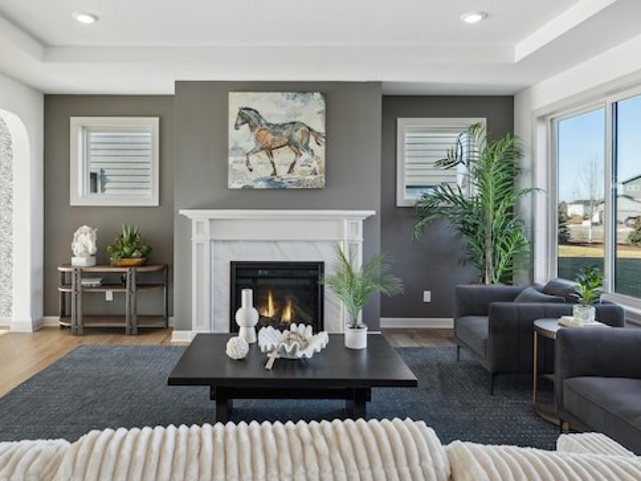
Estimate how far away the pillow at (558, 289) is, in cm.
351.7
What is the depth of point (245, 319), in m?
2.87
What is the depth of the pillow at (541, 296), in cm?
357.2
